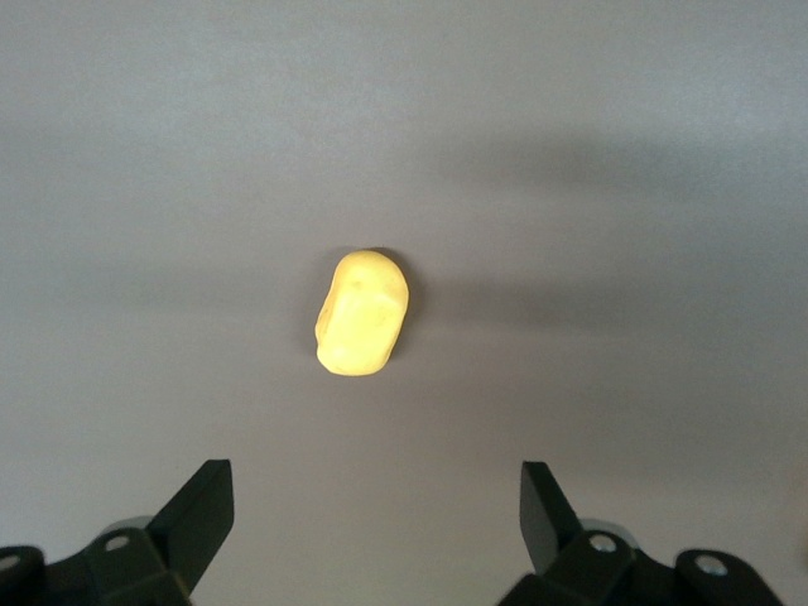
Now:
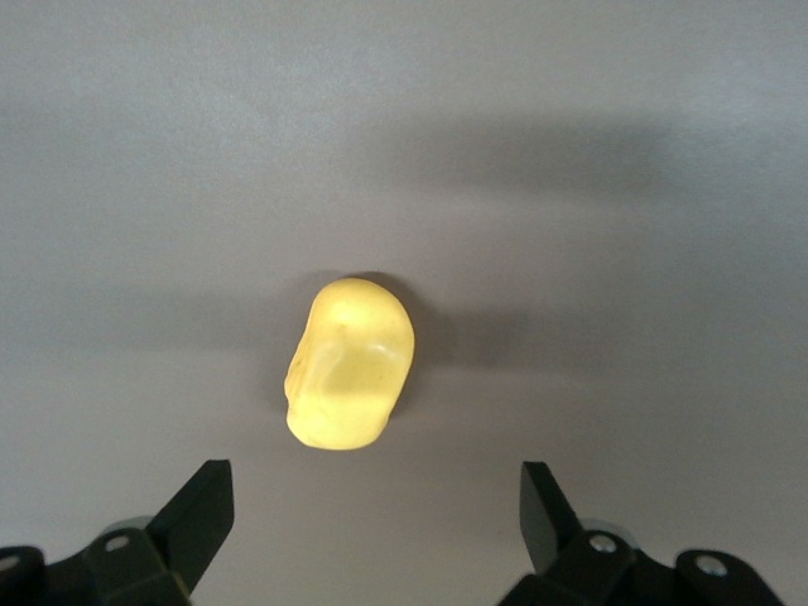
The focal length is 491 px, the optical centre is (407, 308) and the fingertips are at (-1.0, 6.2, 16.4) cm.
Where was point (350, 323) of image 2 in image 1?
[363, 280]
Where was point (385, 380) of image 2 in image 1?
[388, 320]
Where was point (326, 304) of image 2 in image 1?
[346, 267]
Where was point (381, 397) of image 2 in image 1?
[386, 332]
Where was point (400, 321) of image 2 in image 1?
[398, 279]
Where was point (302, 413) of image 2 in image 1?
[328, 347]
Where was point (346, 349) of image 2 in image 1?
[361, 298]
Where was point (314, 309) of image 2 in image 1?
[338, 271]
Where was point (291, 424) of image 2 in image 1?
[320, 356]
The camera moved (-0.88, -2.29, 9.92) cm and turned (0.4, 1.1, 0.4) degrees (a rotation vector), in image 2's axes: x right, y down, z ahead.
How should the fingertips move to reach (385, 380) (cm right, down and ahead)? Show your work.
Same point in image 1: (388, 320)
Lens distortion: small
Without the rotation = (388, 320) rotated by (-0.4, -1.1, -0.4) degrees = (379, 324)
Parallax in y = 324 - 380 = -56 px
Pixels from centre = 324 - 308 = 16 px
Depth = (focal length * move down - pixels from centre * move ahead) / parallax = (491 * (-2.29) - 16 * 9.92) / (-56) = (-1124.39 - 158.72) / (-56) = -1283.11 / (-56) = 22.9 cm
Right of the camera = (x - centre x) * depth / focal length = (385 - 407) * 22.9 / 491 = -1.0 cm
Down from the camera = (y - centre y) * depth / focal length = (380 - 308) * 22.9 / 491 = 3.4 cm
From the fingertips = (right, down, depth) - fingertips = (-1.0, 3.4, 22.9) - (-1.0, 6.2, 16.4) = (0.0, -2.8, 6.5) cm
Between the fingers? no
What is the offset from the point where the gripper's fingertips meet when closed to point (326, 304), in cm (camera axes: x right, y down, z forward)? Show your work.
Same point in image 1: (346, 267)
Lens distortion: small
Without the rotation = (346, 267) rotated by (-0.4, -1.1, -0.4) degrees = (336, 271)
Parallax in y = 271 - 304 = -33 px
Pixels from centre = 271 - 308 = -37 px
Depth = (focal length * move down - pixels from centre * move ahead) / parallax = (491 * (-2.29) - (-37) * 9.92) / (-33) = (-1124.39 - (-367.04)) / (-33) = -757.35 / (-33) = 22.9 cm
Right of the camera = (x - centre x) * depth / focal length = (326 - 407) * 22.9 / 491 = -3.8 cm
Down from the camera = (y - centre y) * depth / focal length = (304 - 308) * 22.9 / 491 = -0.2 cm
From the fingertips = (right, down, depth) - fingertips = (-3.8, -0.2, 22.9) - (-1.0, 6.2, 16.4) = (-2.8, -6.4, 6.5) cm
Between the fingers? no
